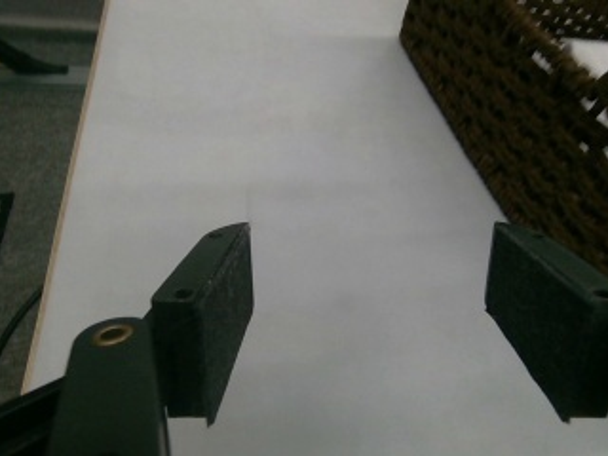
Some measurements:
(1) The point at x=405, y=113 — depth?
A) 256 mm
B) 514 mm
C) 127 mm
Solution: A
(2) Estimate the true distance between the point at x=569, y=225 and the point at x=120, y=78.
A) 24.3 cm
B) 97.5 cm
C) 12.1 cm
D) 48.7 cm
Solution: A
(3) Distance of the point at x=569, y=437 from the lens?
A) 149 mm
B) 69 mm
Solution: A
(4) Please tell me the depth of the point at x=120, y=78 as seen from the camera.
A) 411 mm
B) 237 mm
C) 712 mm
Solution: B
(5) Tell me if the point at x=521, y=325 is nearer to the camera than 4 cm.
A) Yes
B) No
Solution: B
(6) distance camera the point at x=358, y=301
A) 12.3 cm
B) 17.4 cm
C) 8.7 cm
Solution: B
